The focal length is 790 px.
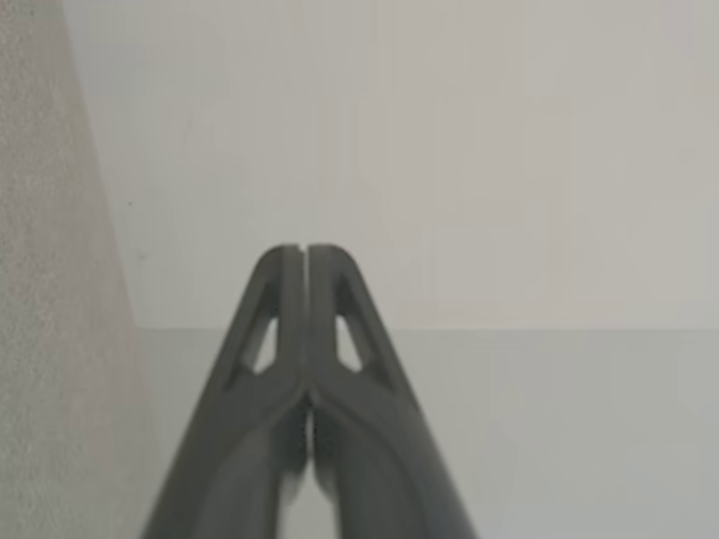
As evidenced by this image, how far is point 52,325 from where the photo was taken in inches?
13.96

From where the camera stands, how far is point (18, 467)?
325 millimetres

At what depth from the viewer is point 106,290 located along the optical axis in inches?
18.02

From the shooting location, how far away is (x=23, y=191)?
31.6 centimetres

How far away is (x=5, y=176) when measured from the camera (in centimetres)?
29.5

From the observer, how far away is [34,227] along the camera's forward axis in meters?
0.33

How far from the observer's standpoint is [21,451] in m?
0.33

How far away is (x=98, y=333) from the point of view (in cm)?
43.8

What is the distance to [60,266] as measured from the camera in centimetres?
36.6
